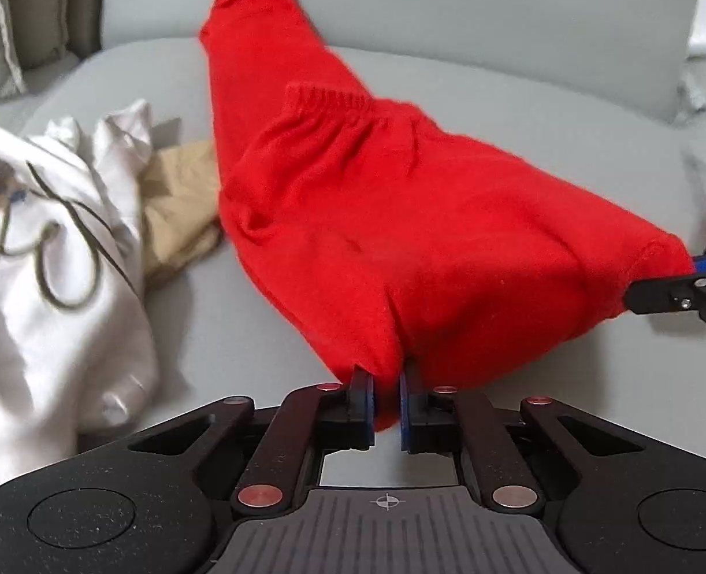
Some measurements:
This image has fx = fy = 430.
Say how far the spot at pixel (426,498) is from the grey sofa seat located at (586,106).
approximately 55.0 cm
How far are the spot at pixel (531,348) and the tan garment located at (181,210) from each other?
approximately 21.7 cm
For the grey sofa seat located at (586,106) and the tan garment located at (181,210), which is farther from the camera?
the grey sofa seat
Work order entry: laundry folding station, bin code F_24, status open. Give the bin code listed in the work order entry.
The bin code is F_24.
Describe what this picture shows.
A black gripper pinches a red garment above a pale grey seat, with another gripper tip holding it at the right and white and tan clothes lying to the left.
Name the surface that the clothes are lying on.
A grey sofa
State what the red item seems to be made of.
Soft knitted fabric
